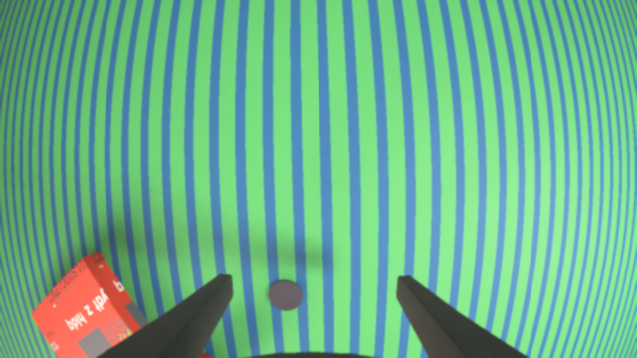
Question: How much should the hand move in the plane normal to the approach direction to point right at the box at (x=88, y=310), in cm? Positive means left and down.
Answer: (17.1, 4.3)

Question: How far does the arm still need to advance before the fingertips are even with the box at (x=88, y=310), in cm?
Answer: 1.4

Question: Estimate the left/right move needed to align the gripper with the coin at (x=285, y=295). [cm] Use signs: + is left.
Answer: 1.9

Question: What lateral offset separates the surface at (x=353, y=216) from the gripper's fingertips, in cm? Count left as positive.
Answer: -2.4

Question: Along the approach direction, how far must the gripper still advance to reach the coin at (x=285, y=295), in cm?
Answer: 3.4

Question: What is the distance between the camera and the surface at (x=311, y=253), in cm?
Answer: 18.5

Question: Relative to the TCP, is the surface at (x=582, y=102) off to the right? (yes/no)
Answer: Yes.

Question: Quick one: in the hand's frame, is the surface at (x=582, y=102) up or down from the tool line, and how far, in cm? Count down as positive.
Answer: -12.1

